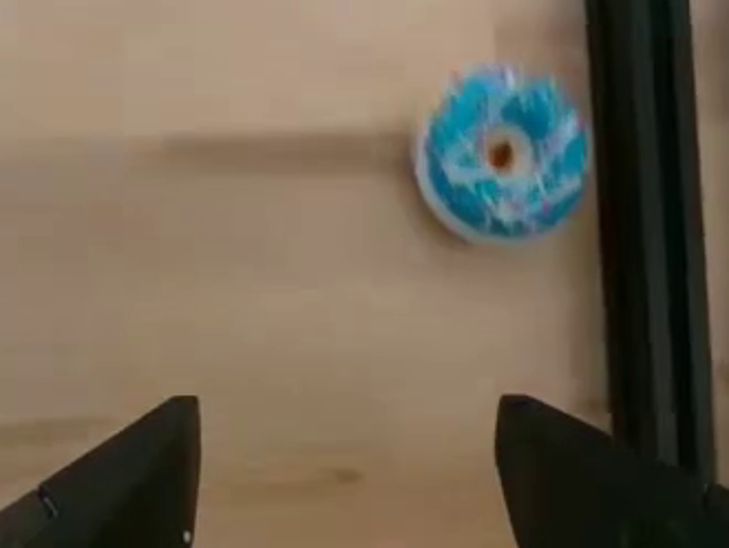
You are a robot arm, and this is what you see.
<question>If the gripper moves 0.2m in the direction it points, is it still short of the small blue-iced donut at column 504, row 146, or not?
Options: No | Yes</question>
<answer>No</answer>
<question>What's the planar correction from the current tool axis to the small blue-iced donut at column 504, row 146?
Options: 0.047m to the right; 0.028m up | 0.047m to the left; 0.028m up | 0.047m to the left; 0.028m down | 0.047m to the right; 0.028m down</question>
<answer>0.047m to the right; 0.028m up</answer>
